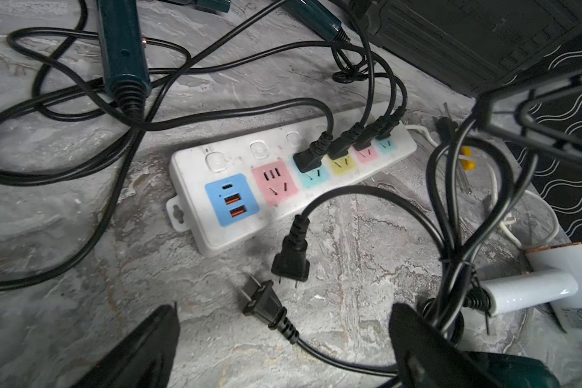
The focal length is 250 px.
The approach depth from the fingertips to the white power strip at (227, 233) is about 8 centimetres.
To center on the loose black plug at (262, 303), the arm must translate left.
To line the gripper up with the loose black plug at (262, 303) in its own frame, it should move 2 centimetres left and 7 centimetres down.
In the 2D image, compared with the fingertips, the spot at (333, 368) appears lower.
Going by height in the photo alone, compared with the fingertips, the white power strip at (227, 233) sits higher.
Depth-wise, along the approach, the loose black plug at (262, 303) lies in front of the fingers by 6 centimetres.
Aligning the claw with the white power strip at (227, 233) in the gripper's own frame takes 4 centimetres left and 3 centimetres down.
